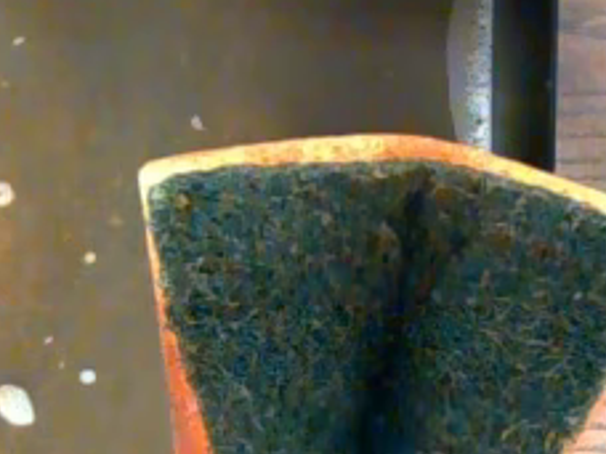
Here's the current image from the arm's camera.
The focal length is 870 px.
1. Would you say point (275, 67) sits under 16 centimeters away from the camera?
No.
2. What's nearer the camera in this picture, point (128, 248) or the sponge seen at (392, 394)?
The sponge seen at (392, 394).
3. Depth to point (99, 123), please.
About 20.8 centimeters.
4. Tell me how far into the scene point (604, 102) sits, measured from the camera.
About 20.6 centimeters.
